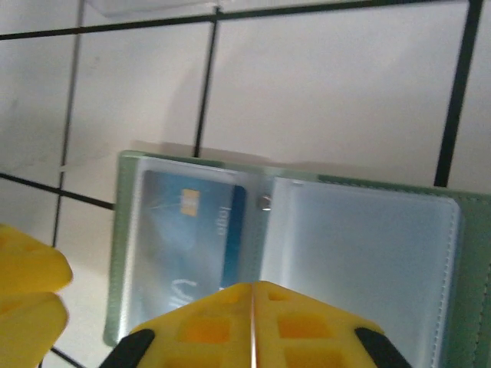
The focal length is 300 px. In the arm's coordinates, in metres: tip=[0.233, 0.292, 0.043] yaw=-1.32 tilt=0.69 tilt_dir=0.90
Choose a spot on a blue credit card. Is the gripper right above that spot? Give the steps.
Blue credit card: pixel (195, 214)
Going straight down, the gripper lands at: (277, 282)
Error right in the picture: about -0.037 m
Error up in the picture: about 0.026 m
Picture right, in the arm's axes = (cos(yaw), sin(yaw)) = (cos(-1.32), sin(-1.32)) = (0.248, -0.969)
Picture up, in the arm's axes = (-sin(yaw), cos(yaw)) = (0.969, 0.248)
Move = error right * picture right + error up * picture up = -0.037 * (0.248, -0.969) + 0.026 * (0.969, 0.248) = (0.016, 0.042) m
Target = tip + move = (0.233, 0.292) + (0.016, 0.042) = (0.249, 0.334) m
Distance to move = sqrt(0.016^2 + 0.042^2) = 0.045 m
Lined up (within 0.02 m)? 0.045 >= 0.02, so no
